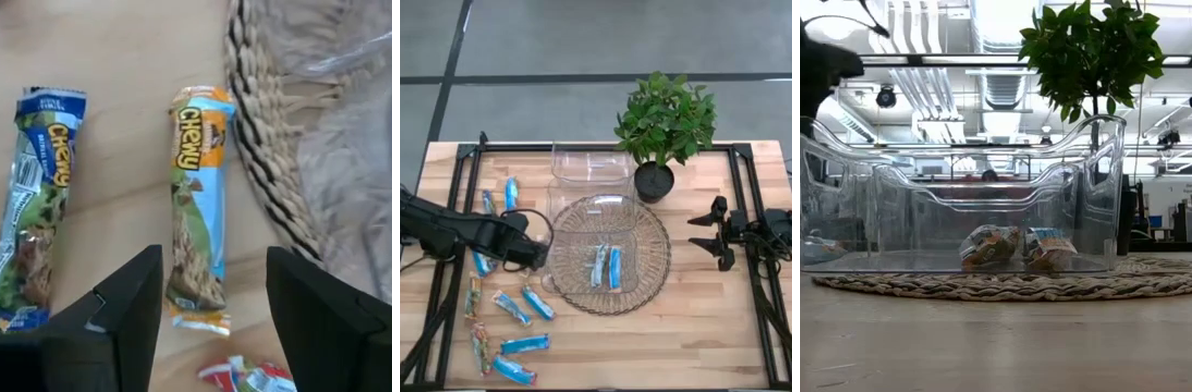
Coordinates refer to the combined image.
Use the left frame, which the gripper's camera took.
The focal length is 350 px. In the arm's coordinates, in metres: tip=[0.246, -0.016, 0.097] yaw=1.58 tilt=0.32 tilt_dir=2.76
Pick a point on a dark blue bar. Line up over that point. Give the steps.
Dark blue bar: pixel (38, 207)
Where the gripper would land: (185, 228)
Gap right in the image ≈ -0.076 m
Gap up in the image ≈ 0.011 m
Image right, in the arm's axes = (cos(yaw), sin(yaw)) = (cos(1.58), sin(1.58)) = (-0.009, 1.000)
Image up, in the arm's axes = (-sin(yaw), cos(yaw)) = (-1.000, -0.009)
Move = gap right × image right + gap up × image up = -0.076 × (-0.009, 1.000) + 0.011 × (-1.000, -0.009) = (-0.010, -0.076) m
Goal = tip + move = (0.246, -0.016) + (-0.010, -0.076) = (0.236, -0.092) m
Length of the move = √((-0.010)² + (-0.076)²) = 0.077 m
Lined up before the move (within 0.02 m)? 0.077 ≥ 0.02, so no
